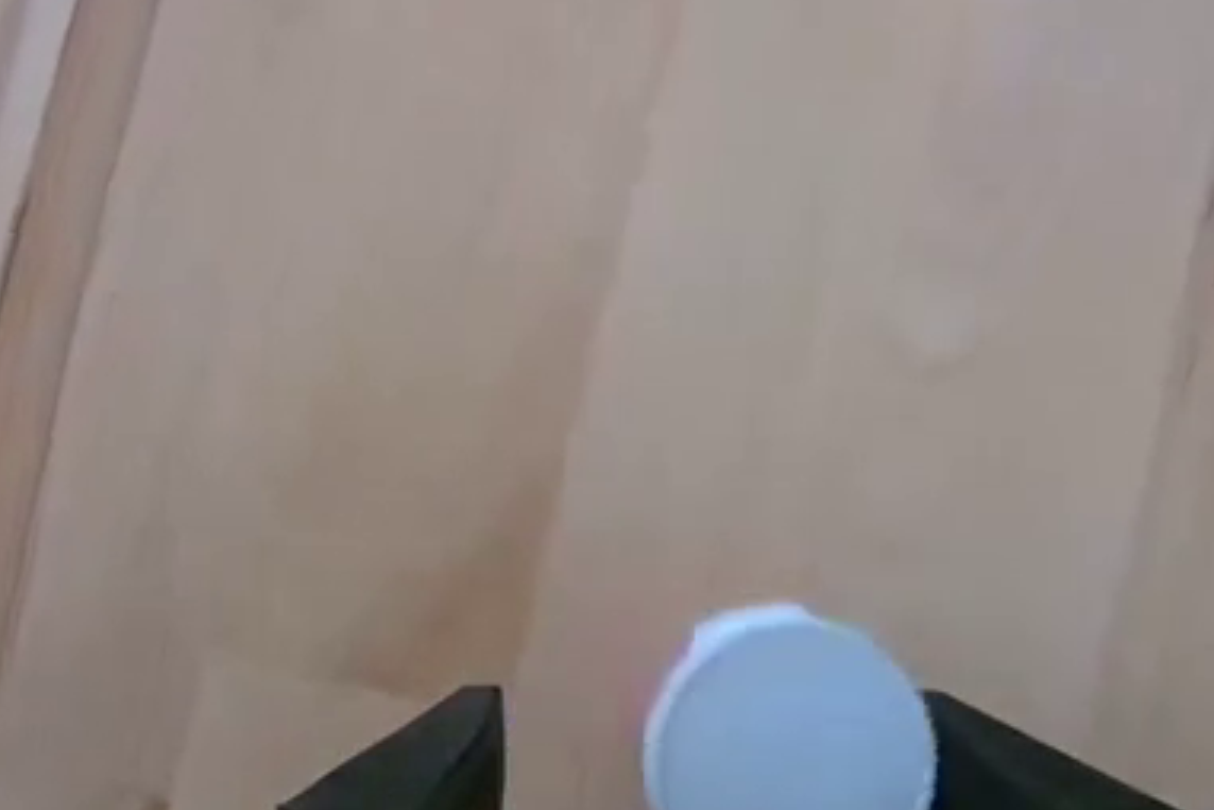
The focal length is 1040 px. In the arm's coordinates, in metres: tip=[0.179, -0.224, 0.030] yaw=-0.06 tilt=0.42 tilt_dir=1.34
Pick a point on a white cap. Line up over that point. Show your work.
White cap: at (788, 760)
Where the gripper would land: (720, 739)
Error right in the image ~ 0.002 m
Error up in the image ~ 0.000 m
Image right, in the arm's axes = (cos(yaw), sin(yaw)) = (cos(-0.06), sin(-0.06)) = (0.998, -0.060)
Image up, in the arm's axes = (-sin(yaw), cos(yaw)) = (0.060, 0.998)
Move = error right * image right + error up * image up = 0.002 * (0.998, -0.060) + 0.000 * (0.060, 0.998) = (0.002, 0.000) m
Target = tip + move = (0.179, -0.224) + (0.002, 0.000) = (0.181, -0.224) m
Distance to move = sqrt(0.002**2 + 0.000**2) = 0.002 m
Lined up before moving (within 0.02 m)? 0.002 < 0.02, so yes
